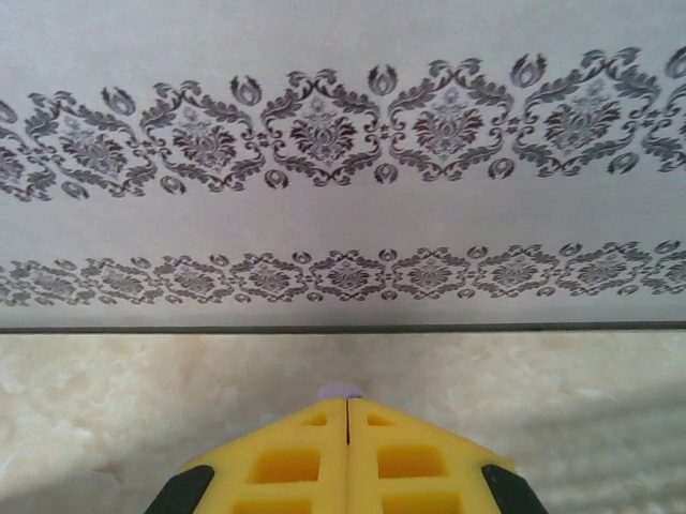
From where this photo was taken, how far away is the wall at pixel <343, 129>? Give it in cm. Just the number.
19.8

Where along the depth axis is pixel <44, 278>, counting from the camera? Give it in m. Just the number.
0.328

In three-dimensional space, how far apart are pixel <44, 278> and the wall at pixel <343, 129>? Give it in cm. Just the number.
28.0

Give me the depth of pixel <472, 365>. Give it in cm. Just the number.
33.7

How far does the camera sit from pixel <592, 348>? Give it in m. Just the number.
0.334

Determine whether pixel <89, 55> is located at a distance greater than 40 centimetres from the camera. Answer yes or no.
no

